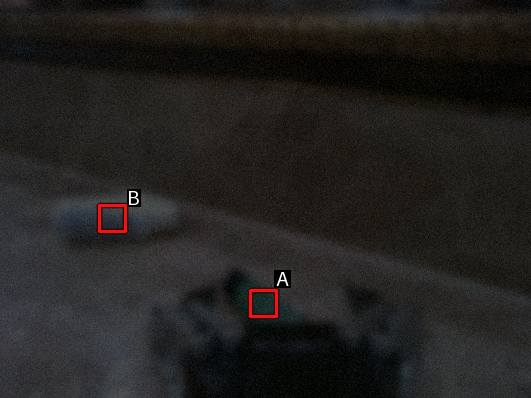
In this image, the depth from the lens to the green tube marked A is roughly 226 mm.
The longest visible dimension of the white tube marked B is 141 mm.
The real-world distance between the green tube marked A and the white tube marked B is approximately 194 mm.
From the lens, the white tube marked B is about 302 mm away.
